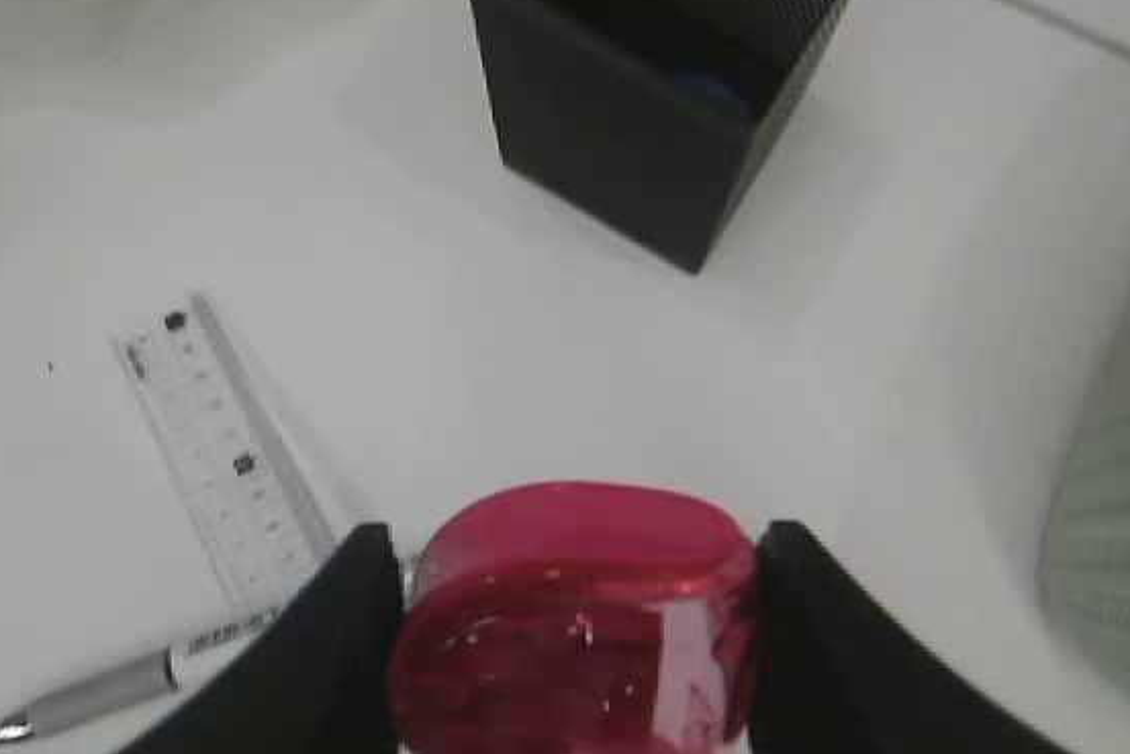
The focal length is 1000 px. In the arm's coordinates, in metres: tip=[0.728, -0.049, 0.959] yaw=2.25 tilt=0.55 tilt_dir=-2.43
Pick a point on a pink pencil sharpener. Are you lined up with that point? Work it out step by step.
Pink pencil sharpener: at (579, 648)
Spot straight below the gripper: (571, 549)
Error right in the picture: about 0.001 m
Error up in the picture: about -0.008 m
Picture right, in the arm's axes = (cos(yaw), sin(yaw)) = (cos(2.25), sin(2.25)) = (-0.628, 0.778)
Picture up, in the arm's axes = (-sin(yaw), cos(yaw)) = (-0.778, -0.628)
Move = error right * picture right + error up * picture up = 0.001 * (-0.628, 0.778) + (-0.008) * (-0.778, -0.628) = (0.006, 0.006) m
Target = tip + move = (0.728, -0.049) + (0.006, 0.006) = (0.734, -0.043) m
Distance to move = sqrt(0.006^2 + 0.006^2) = 0.008 m
Lined up (within 0.02 m)? 0.008 < 0.02, so yes
